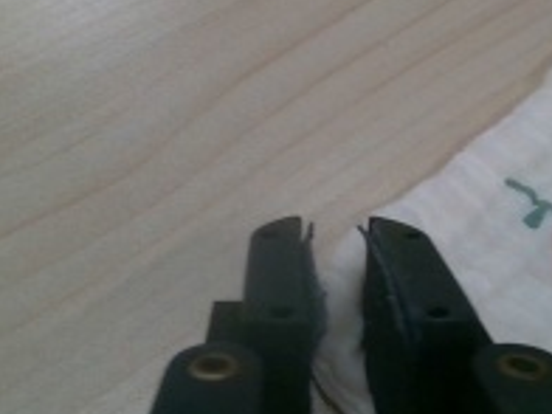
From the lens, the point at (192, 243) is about 11.7 cm away.
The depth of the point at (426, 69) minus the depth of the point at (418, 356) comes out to 7.4 cm.
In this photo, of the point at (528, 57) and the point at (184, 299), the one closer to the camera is the point at (184, 299).
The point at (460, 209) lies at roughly 11.5 cm from the camera.
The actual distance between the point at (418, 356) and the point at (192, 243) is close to 5.8 cm.
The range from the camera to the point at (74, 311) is 10.9 cm.
